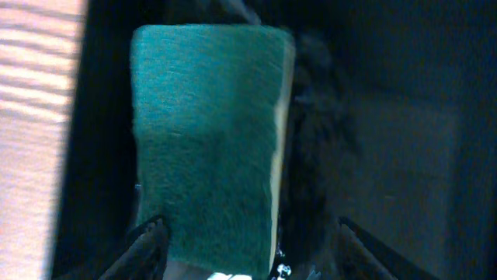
Q1. Teleop check: in the wrist view, should I jog up or down to line up with the green sponge @ (206, 140), and how far in mm? Answer in JSON. Count up as positive.
A1. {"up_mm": 32}

Q2. The green sponge @ (206, 140), relative to the gripper: left side or right side? Answer in JSON.
A2. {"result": "left"}

